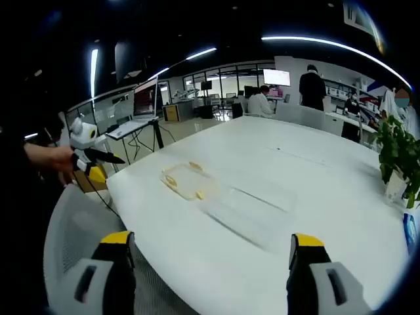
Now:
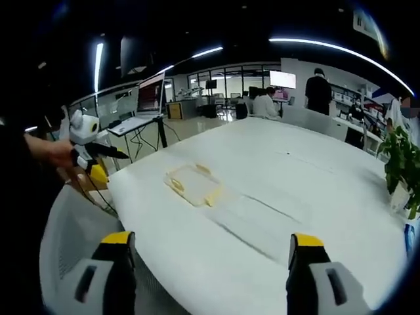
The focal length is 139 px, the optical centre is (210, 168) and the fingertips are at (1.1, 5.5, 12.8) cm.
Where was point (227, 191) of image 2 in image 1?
[218, 185]
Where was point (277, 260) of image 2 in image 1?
[265, 248]
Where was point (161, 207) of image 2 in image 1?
[157, 202]
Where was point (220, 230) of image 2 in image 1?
[211, 222]
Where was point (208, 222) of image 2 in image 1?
[200, 214]
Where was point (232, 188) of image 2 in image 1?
[223, 182]
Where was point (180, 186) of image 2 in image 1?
[174, 182]
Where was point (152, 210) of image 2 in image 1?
[148, 205]
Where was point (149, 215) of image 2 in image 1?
[146, 211]
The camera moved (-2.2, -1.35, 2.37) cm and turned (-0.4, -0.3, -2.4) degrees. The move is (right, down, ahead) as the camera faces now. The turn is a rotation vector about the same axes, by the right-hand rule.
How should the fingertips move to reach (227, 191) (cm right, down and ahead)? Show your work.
Match in image 1: (218, 185)
Lens distortion: small
Without the rotation = (218, 185) rotated by (0.4, 0.3, 2.4) degrees = (218, 184)
Parallax in x = 218 - 227 = -9 px, too small to triangulate
Depth by eye ~ 35.6 cm
Right of the camera = (x - centre x) * depth / focal length = (227 - 210) * 35.6 / 139 = 4.4 cm
Down from the camera = (y - centre y) * depth / focal length = (191 - 168) * 35.6 / 139 = 5.9 cm
Offset = (right, down, depth) - fingertips = (4.4, 5.9, 35.6) - (1.1, 5.5, 12.8) = (3.3, 0.4, 22.8) cm
Between the fingers? no
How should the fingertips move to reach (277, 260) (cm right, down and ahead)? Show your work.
Match in image 1: (265, 248)
Lens distortion: too large to triangulate
Depth by eye ~ 18.3 cm
Right of the camera ~ 11.9 cm
Down from the camera ~ 16.3 cm
Offset = (right, down, depth) - fingertips = (11.9, 16.3, 18.3) - (1.1, 5.5, 12.8) = (10.8, 10.8, 5.5) cm
Between the fingers? no
